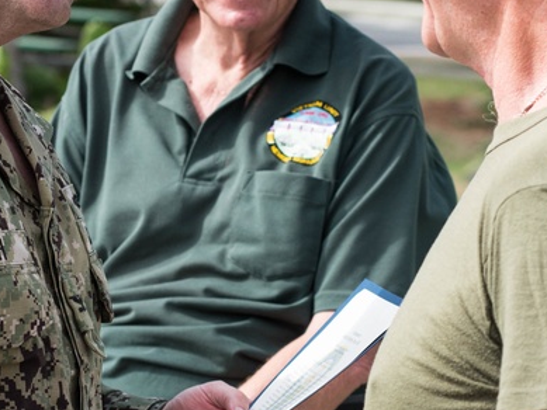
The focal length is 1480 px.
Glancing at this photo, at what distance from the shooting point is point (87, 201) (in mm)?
3419

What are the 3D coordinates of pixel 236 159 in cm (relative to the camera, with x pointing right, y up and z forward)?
(-8, 10, 326)

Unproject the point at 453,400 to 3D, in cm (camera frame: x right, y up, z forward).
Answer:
(22, -24, 182)

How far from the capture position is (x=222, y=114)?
3329 mm

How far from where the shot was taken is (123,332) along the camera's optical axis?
10.6ft

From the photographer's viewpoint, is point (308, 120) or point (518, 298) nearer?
point (518, 298)

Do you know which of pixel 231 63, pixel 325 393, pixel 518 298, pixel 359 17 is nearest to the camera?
pixel 518 298

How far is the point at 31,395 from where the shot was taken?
224 cm

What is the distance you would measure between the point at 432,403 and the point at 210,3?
1.74 meters

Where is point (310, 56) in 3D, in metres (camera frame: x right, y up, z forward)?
(0.08, 0.34, 3.34)

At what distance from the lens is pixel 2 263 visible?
2191mm

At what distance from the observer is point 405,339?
1.89 m

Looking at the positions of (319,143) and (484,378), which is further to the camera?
(319,143)

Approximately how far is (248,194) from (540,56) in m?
1.35

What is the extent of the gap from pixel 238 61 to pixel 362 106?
0.35m

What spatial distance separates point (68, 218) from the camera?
8.43 ft

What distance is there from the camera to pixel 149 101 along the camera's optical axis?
135 inches

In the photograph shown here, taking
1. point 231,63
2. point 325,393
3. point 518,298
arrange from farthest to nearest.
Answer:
point 231,63 → point 325,393 → point 518,298

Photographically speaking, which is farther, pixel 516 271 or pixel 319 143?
pixel 319 143

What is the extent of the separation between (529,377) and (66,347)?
3.05 feet

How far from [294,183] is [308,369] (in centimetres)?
46

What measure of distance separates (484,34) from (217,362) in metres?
1.33

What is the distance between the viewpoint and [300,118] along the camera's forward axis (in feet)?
10.7
